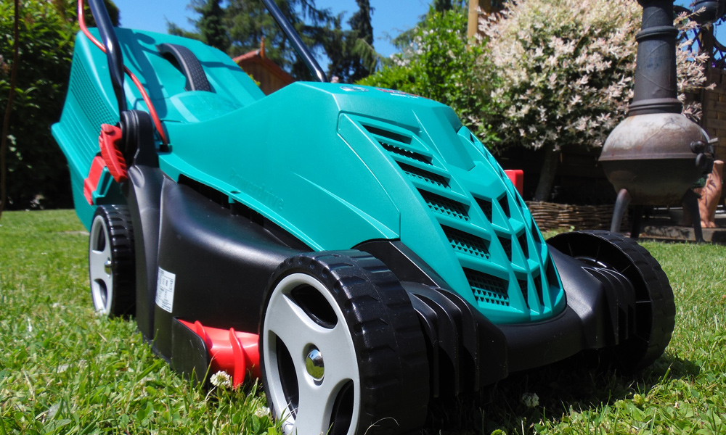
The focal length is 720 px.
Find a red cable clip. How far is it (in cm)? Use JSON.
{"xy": [112, 152], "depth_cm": 109.3}
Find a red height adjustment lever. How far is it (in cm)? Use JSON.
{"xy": [230, 351], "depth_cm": 81.2}
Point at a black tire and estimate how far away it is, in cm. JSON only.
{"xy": [643, 288], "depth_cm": 85.3}
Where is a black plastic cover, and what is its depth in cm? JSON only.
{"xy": [212, 264], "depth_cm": 85.4}
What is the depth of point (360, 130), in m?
0.82
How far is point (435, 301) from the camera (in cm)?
69.2
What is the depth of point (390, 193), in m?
0.79
